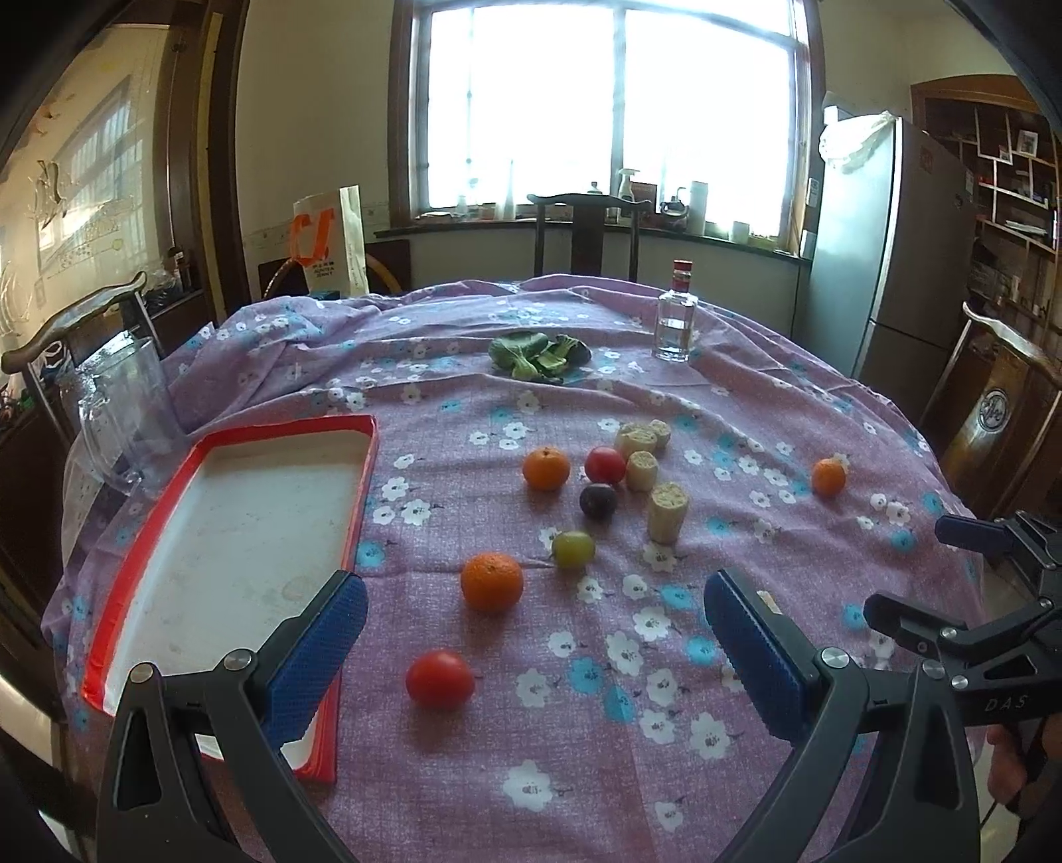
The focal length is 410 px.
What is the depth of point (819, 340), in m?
1.402
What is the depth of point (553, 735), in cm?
17.1
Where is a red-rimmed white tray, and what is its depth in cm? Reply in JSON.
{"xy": [256, 520], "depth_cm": 27.7}
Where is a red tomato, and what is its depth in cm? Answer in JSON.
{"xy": [440, 681], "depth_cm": 17.2}
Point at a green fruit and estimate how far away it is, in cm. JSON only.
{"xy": [573, 546], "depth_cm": 25.1}
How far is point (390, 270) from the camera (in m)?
1.557
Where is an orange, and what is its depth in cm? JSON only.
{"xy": [492, 579], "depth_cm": 22.0}
